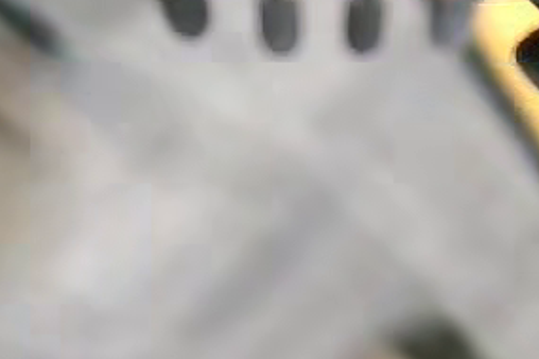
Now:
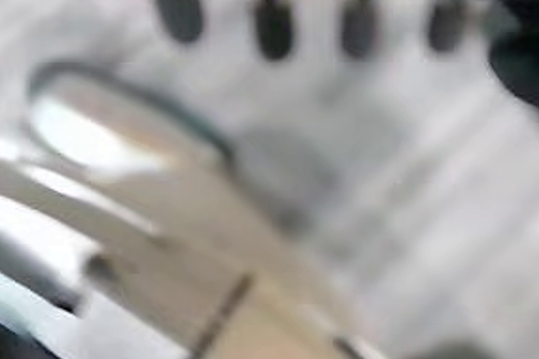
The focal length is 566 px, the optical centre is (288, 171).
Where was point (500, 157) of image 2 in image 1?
[521, 221]
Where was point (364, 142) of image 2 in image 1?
[404, 218]
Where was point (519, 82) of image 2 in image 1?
on the gripper
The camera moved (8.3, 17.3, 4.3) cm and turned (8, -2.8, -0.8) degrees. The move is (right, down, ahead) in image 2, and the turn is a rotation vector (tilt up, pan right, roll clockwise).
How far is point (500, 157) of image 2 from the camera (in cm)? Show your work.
In image 1: (521, 221)
Lens distortion: small
With the camera's turn undone = (521, 221) rotated by (-8, 2.8, 0.8) degrees = (559, 308)
Parallax in y = 308 - 157 = 151 px
Pixels from centre = 308 - 171 = 137 px
Depth = (focal length * move down - pixels from centre * move ahead) / parallax = (566 * 17.3 - 137 * 4.3) / 151 = (9791.8 - 589.1) / 151 = 9202.7 / 151 = 60.9 cm
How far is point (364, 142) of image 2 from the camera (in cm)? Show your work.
In image 1: (404, 218)
Lens distortion: small
With the camera's turn undone = (404, 218) rotated by (-8, 2.8, 0.8) degrees = (435, 302)
Parallax in y = 302 - 142 = 160 px
Pixels from centre = 302 - 171 = 131 px
Depth = (focal length * move down - pixels from centre * move ahead) / parallax = (566 * 17.3 - 131 * 4.3) / 160 = (9791.8 - 563.3) / 160 = 9228.5 / 160 = 57.7 cm
